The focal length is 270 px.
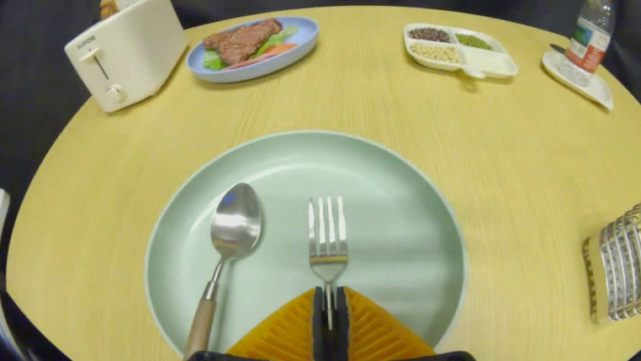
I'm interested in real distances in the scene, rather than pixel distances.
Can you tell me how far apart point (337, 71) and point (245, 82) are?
0.123m

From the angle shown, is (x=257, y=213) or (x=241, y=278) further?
(x=257, y=213)

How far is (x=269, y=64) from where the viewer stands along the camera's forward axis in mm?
305

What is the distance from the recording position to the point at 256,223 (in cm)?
18.6

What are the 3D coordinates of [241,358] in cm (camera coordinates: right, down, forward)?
(-2.7, 6.8, 6.7)

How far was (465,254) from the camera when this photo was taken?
0.437ft

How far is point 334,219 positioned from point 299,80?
0.719 feet

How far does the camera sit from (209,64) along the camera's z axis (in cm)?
35.0

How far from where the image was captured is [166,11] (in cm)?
30.3

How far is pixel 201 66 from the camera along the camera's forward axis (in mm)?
349

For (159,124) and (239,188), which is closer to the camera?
(239,188)

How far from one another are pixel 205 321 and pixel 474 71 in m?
0.385

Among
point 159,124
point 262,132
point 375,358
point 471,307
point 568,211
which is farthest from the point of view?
point 159,124

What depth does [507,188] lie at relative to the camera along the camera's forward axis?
0.186m

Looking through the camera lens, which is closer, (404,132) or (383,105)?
(404,132)

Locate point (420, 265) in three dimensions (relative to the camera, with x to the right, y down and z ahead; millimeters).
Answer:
(61, 61, 153)

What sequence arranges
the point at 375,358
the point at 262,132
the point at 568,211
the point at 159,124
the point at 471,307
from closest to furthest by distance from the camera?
the point at 375,358 → the point at 471,307 → the point at 568,211 → the point at 262,132 → the point at 159,124

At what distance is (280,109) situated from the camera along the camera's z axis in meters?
0.281

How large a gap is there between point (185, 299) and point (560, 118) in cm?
44.4

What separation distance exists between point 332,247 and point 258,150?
10.6cm

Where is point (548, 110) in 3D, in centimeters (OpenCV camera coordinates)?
(28.7, -10.2, 24.1)

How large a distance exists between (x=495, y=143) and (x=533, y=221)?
97 millimetres

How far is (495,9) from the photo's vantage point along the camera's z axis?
0.524 metres
